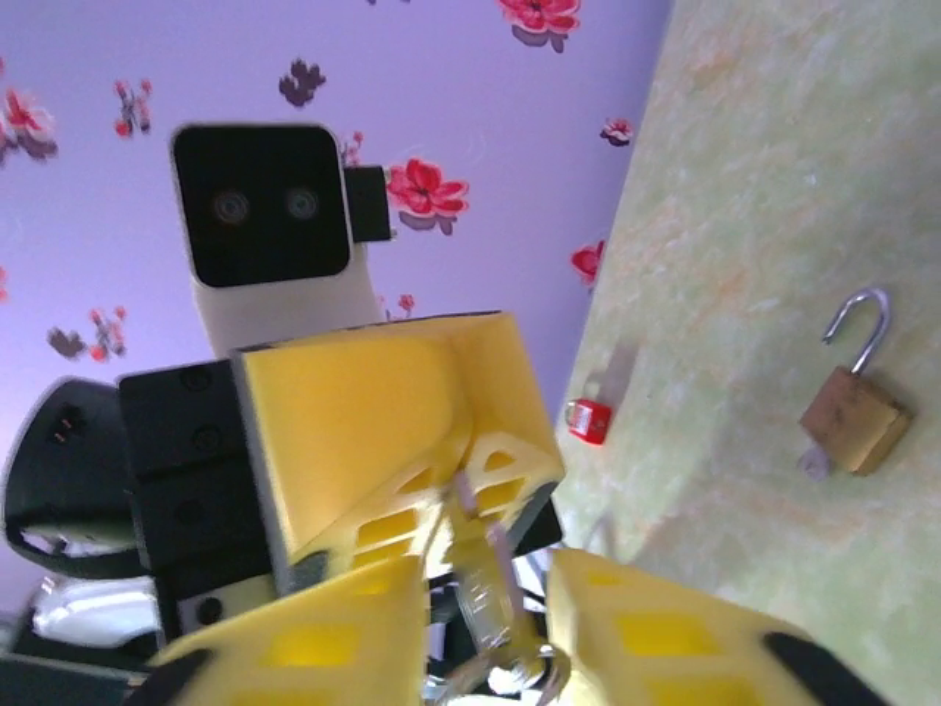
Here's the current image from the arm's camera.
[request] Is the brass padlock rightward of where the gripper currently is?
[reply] yes
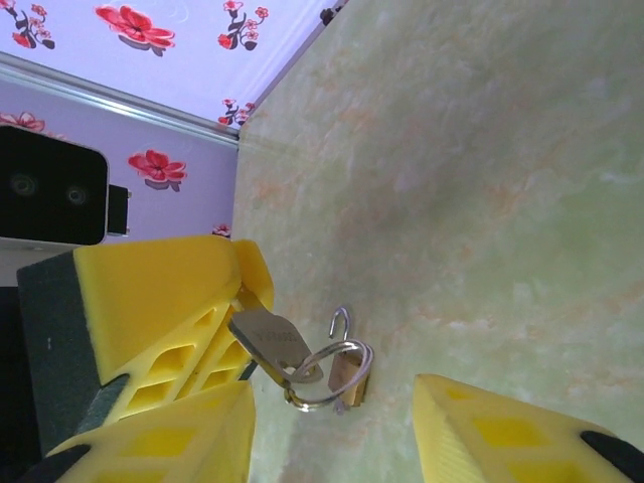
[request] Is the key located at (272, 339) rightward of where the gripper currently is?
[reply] no
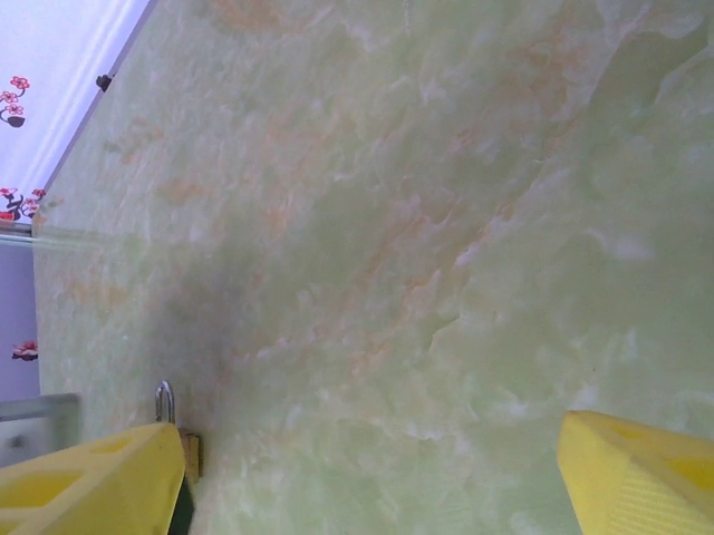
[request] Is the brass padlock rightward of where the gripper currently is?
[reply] no
